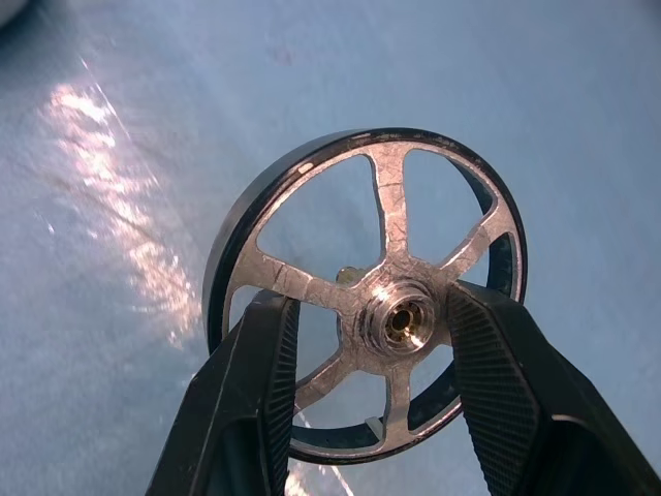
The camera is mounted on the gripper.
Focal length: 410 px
what is distance of the point at (x=93, y=297) to the camera
Use inches. Format: JSON
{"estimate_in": 6.5}
what is distance of the point at (x=282, y=96) to the camera
Use inches. Format: JSON
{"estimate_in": 8.7}
what is distance of the point at (x=320, y=436) to the camera
Use inches. Format: JSON
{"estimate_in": 4.1}
what is distance of the point at (x=27, y=430) to the camera
Use inches. Format: JSON
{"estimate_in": 5.8}
what is distance of the point at (x=270, y=394) to the camera
Use inches. Format: JSON
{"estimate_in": 2.6}
